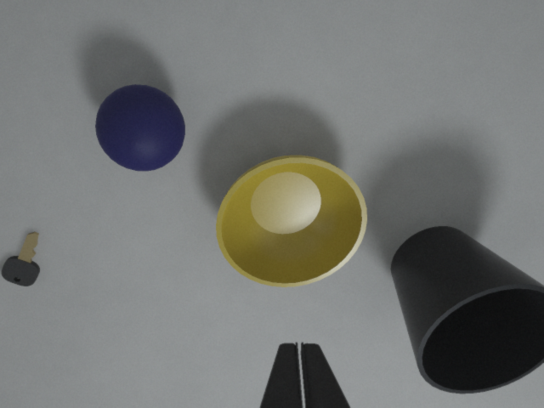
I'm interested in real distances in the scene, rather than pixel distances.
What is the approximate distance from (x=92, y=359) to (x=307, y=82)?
257 millimetres

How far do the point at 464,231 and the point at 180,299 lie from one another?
0.206 metres

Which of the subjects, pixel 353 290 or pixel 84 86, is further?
pixel 353 290

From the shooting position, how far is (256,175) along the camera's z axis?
0.231 meters

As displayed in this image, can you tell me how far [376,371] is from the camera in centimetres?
34.5

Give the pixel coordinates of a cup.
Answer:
[478, 328]

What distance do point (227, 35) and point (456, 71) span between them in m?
0.129

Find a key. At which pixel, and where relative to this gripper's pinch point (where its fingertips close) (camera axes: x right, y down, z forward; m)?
[23,263], offset (-0.166, -0.007, 0.129)

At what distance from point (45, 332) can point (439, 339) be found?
276 millimetres

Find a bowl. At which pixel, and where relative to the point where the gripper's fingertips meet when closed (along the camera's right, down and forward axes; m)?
[291, 221], offset (0.004, -0.033, 0.133)

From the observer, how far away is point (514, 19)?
21.4 centimetres

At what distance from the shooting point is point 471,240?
25.8 centimetres

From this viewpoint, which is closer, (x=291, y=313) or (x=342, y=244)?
(x=342, y=244)

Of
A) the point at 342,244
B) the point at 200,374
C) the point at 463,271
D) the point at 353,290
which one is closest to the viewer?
the point at 463,271

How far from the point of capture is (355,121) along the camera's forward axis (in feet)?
0.764

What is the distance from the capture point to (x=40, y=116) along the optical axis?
0.214 m

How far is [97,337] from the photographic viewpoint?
294mm

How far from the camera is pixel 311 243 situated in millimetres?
258

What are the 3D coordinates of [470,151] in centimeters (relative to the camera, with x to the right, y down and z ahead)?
(12.4, -3.3, 25.0)

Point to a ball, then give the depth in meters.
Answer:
[140,127], 0.180 meters

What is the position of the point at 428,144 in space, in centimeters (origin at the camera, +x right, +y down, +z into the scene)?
(9.6, -3.6, 24.5)
